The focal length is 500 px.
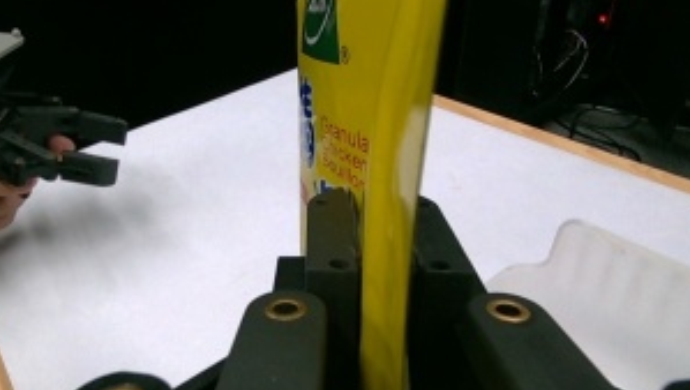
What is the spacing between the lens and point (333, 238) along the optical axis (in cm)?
8.8

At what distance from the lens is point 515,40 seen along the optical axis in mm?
1600

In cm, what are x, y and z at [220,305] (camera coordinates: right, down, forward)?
(-9.2, 8.2, 36.4)

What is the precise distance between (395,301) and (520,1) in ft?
5.421

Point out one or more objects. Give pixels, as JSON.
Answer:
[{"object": "pouch", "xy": [375, 109]}]

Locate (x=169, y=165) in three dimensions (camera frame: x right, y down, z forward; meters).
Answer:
(-0.192, -0.033, 0.543)

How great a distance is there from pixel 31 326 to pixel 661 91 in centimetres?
179.4

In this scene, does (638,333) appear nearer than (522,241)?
Yes

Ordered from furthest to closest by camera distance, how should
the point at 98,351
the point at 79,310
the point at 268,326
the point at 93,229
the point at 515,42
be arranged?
the point at 515,42, the point at 93,229, the point at 79,310, the point at 98,351, the point at 268,326

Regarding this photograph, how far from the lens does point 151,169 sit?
539 mm

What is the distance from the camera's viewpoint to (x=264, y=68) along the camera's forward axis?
1.345 metres

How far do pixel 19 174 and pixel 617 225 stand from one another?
452mm

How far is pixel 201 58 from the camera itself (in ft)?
4.043

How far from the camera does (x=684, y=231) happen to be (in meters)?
0.394

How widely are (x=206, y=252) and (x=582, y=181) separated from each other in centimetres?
33.8

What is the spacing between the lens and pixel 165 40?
115.8 centimetres

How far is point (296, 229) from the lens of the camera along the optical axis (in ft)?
1.419

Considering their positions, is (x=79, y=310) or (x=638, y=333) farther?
(x=79, y=310)
